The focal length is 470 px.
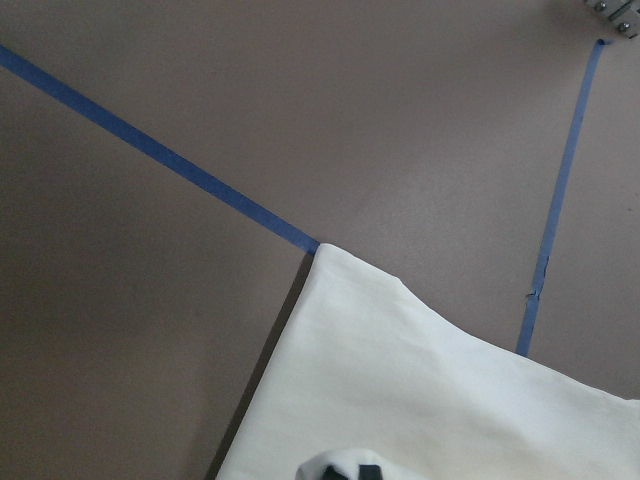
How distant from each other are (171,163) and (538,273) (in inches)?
10.40

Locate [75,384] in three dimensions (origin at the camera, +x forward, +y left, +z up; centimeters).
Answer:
(21.5, 11.4, -6.6)

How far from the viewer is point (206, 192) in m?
0.264

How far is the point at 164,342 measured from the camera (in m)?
0.234

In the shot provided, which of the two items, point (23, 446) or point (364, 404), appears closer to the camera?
point (23, 446)

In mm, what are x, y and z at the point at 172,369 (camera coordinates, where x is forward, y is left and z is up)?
(232, 74, -63)

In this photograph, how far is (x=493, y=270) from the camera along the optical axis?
0.324 meters

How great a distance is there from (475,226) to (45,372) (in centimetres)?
27.2

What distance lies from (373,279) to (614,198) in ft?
0.827

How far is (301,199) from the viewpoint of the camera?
0.285m

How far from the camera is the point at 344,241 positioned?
0.939 ft

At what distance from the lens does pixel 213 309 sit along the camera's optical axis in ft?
0.810

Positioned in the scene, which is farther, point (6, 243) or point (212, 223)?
point (212, 223)

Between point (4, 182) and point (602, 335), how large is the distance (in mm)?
397

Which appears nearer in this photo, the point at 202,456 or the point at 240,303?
the point at 202,456

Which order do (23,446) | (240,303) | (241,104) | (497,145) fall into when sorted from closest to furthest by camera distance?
(23,446) → (240,303) → (241,104) → (497,145)

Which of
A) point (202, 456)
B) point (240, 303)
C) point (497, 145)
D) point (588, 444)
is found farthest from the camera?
point (497, 145)

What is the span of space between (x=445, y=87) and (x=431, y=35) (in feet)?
0.155

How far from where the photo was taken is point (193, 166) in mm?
265

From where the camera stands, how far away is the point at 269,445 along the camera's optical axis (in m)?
0.238

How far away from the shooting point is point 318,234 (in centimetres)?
28.2

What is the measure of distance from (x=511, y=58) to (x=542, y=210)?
0.453ft

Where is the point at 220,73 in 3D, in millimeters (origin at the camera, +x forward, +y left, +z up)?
(289, 62, 105)
